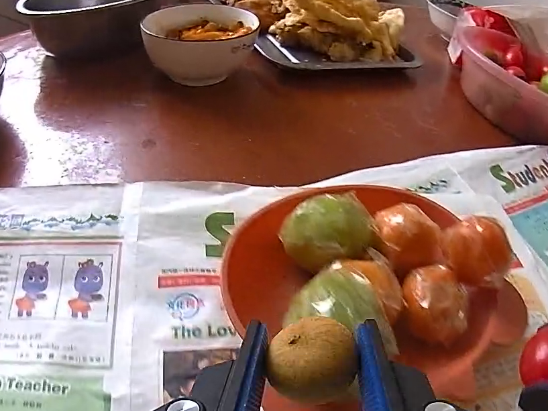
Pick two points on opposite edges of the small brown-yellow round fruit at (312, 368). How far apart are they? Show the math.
Actual size: about 2.6 cm
Endpoints: (312, 316), (312, 403)
Apparent size = 403 - 316 = 87 px
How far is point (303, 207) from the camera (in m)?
0.218
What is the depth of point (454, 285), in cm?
20.4
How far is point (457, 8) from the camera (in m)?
0.645
